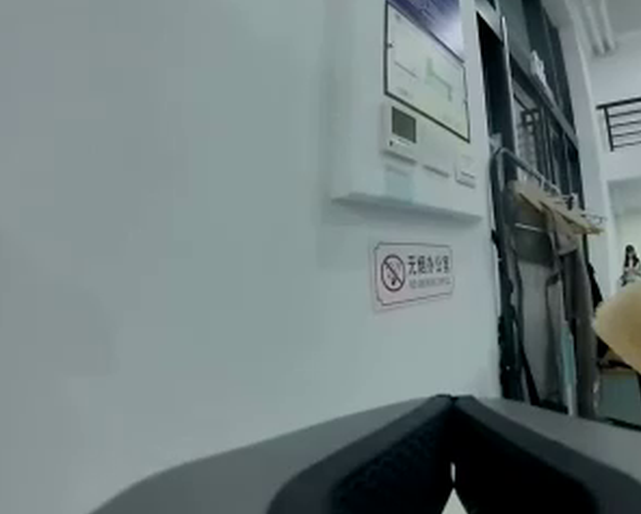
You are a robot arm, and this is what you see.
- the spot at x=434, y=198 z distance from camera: 56.0 cm.
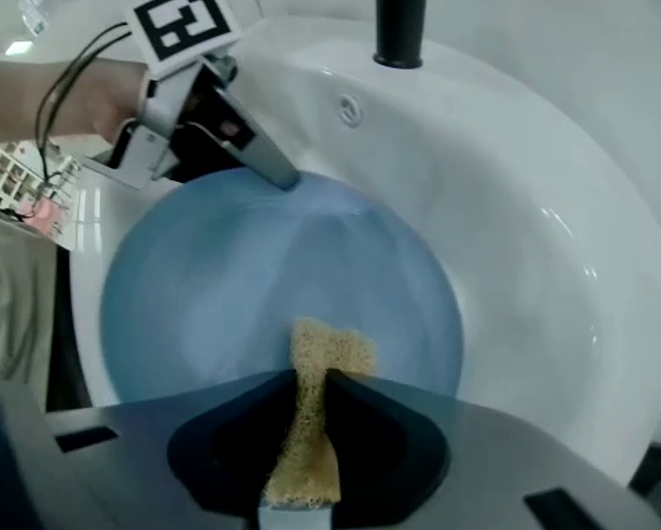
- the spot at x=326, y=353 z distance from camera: 11.1 cm.
